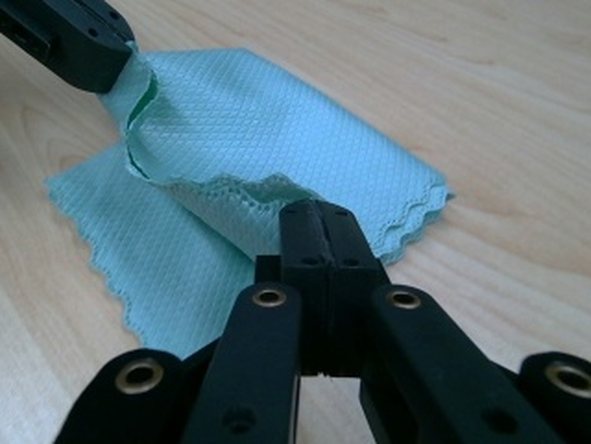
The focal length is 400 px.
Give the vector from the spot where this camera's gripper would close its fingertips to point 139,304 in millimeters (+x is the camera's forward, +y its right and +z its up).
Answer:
(13, -54, -20)

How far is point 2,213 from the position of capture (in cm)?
15.7

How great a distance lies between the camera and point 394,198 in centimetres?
15.8

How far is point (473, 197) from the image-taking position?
0.586 ft

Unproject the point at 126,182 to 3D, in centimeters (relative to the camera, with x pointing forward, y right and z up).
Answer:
(16.4, -7.0, 1.7)

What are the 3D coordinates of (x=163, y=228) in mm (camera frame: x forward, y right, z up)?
(143, -48, -2)

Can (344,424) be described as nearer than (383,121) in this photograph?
Yes

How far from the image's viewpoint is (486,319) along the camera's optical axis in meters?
0.14

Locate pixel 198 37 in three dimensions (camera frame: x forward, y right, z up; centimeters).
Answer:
(24.3, -6.0, 11.3)

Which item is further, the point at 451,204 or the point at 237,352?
the point at 451,204

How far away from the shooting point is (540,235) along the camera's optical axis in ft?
0.55

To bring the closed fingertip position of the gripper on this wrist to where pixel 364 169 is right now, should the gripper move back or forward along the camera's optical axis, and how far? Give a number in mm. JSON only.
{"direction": "forward", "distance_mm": 47}

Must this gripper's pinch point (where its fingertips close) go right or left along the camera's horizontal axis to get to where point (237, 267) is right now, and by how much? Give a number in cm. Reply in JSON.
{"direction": "left", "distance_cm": 2.4}

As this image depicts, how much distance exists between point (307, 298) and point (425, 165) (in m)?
0.12

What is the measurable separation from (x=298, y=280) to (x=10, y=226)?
138 mm

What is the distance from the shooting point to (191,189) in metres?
0.10

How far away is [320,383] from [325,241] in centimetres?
6.2

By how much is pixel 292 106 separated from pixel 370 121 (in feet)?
0.19

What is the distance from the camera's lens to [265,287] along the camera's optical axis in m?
0.07

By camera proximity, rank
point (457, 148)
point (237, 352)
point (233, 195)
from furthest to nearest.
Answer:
point (457, 148), point (233, 195), point (237, 352)

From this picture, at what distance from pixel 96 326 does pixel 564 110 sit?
0.25 m

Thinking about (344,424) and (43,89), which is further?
(43,89)

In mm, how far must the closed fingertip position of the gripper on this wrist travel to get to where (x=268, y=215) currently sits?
18

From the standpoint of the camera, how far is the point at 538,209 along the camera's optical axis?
0.579 feet

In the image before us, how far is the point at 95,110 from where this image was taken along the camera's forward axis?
198 mm

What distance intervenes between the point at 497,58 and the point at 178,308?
239mm

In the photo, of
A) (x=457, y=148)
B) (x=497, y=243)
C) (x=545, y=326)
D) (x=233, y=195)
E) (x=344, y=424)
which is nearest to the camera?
(x=233, y=195)
